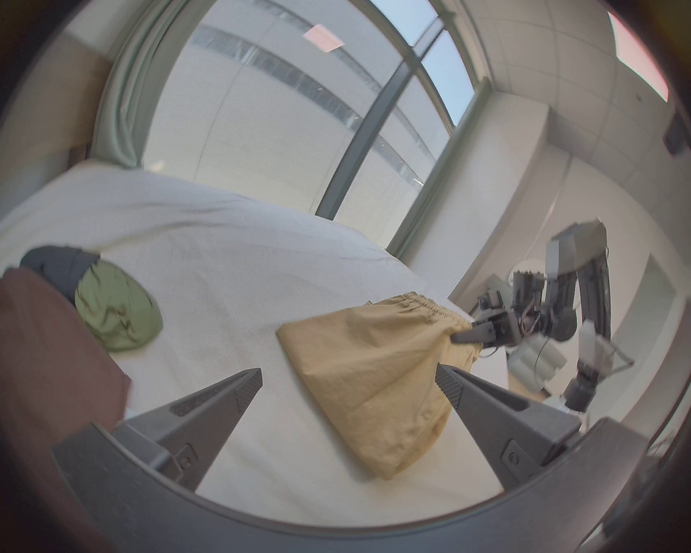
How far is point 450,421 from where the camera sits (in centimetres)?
26.2

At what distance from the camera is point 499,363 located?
0.604 m

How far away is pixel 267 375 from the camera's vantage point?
0.700 feet

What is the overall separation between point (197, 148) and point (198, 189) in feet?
1.228

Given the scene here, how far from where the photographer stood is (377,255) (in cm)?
113.8

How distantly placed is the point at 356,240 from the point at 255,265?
883 mm

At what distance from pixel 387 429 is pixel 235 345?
21.5 centimetres

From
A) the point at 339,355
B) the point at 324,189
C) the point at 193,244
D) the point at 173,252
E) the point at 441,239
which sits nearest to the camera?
the point at 339,355

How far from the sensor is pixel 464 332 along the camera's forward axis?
227mm

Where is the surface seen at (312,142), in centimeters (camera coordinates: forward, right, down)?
(111.7, -22.9, -93.8)

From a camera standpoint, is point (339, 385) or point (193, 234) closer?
point (339, 385)

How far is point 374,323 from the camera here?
266mm

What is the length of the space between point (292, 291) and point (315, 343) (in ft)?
0.541

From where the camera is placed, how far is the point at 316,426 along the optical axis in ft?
0.605

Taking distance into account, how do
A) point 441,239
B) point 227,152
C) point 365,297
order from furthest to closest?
point 441,239
point 227,152
point 365,297

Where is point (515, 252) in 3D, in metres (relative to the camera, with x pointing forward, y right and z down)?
(1.832, 2.153, -0.318)

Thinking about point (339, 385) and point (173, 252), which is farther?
point (173, 252)

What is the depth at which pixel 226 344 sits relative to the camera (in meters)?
0.217

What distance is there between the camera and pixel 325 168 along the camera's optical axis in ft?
4.291

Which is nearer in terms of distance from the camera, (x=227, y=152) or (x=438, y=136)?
(x=227, y=152)

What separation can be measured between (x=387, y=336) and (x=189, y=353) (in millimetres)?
260

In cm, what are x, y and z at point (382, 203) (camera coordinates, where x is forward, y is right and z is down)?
(175.7, 36.2, -73.5)

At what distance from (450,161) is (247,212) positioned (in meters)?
2.085
